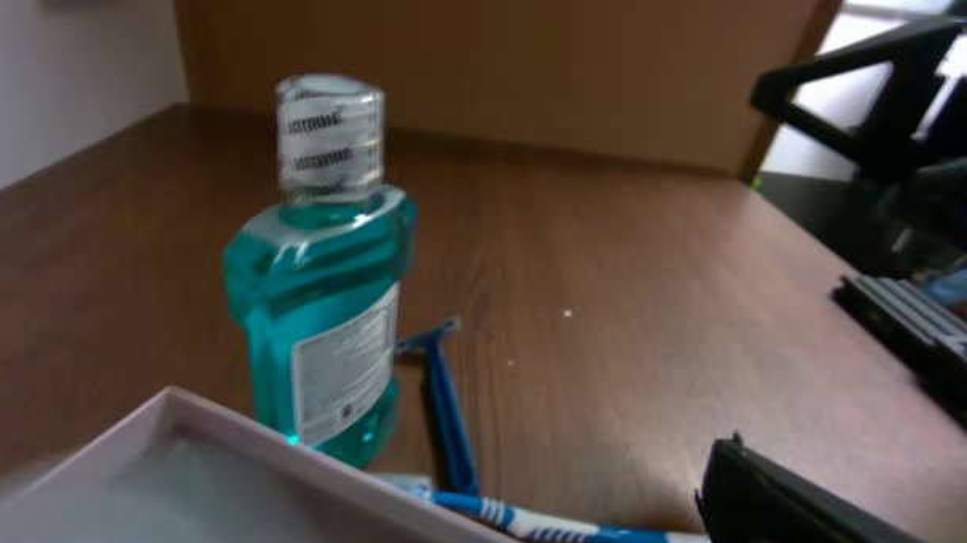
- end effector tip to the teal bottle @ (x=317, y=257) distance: 0.093 meters
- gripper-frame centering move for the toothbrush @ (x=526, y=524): right 0.031 meters, down 0.122 meters
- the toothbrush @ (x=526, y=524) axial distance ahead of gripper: 0.088 meters
